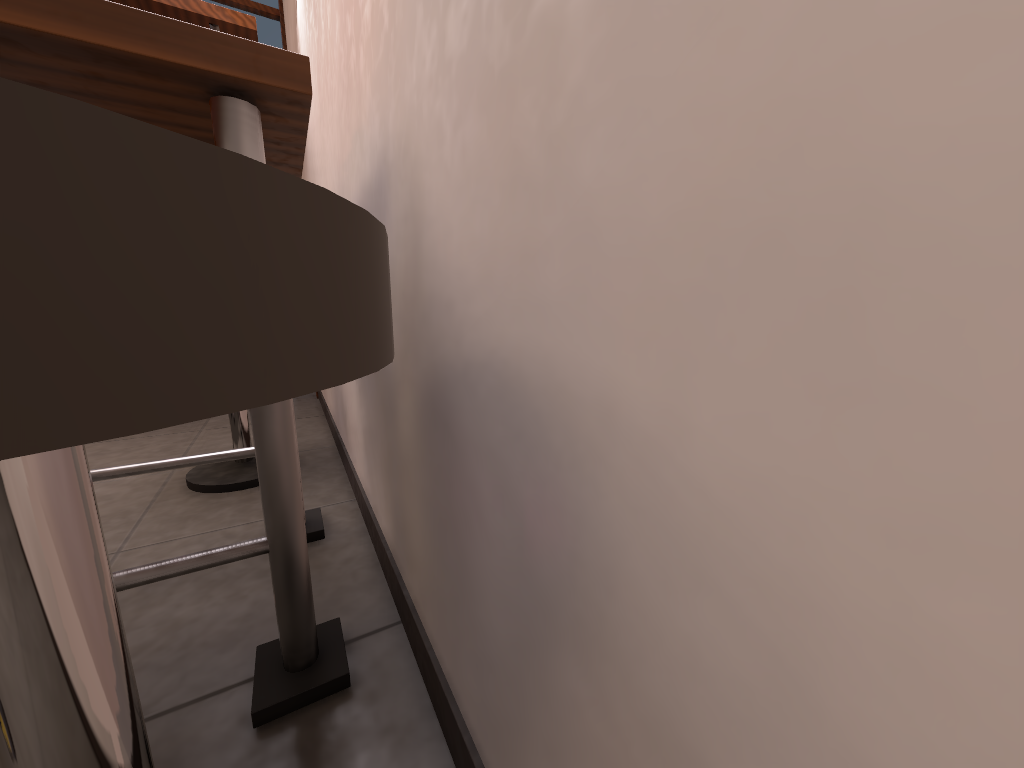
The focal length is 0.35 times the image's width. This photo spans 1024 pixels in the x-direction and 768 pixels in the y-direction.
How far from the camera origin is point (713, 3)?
15.4cm

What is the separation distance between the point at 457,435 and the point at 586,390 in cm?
23.8

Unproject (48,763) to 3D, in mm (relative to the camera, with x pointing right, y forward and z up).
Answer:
(-267, 226, -219)

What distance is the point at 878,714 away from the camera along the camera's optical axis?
12.9cm

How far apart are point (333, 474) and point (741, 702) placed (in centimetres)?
157.3

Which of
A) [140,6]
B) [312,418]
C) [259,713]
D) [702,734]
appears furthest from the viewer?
[312,418]

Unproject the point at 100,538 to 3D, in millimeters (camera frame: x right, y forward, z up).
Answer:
(-255, 243, -96)

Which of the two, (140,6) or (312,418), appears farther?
(312,418)

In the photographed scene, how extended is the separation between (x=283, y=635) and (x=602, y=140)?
0.819m

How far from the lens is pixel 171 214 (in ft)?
0.353

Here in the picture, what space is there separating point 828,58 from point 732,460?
14.2cm

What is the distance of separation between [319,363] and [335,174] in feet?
3.858

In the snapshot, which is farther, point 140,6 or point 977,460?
point 140,6

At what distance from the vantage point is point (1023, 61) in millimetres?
93

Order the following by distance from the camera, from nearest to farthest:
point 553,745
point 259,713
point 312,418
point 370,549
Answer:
1. point 553,745
2. point 259,713
3. point 370,549
4. point 312,418

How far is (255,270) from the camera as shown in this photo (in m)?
0.129

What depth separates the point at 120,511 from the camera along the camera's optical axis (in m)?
1.239

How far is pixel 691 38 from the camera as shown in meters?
0.163

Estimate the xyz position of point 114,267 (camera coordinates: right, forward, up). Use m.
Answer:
(-0.099, 0.098, 0.029)

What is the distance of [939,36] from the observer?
104 mm

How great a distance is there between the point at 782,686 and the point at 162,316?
9.86 inches

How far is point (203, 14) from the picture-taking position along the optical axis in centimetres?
152.9

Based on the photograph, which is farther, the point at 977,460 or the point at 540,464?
the point at 540,464
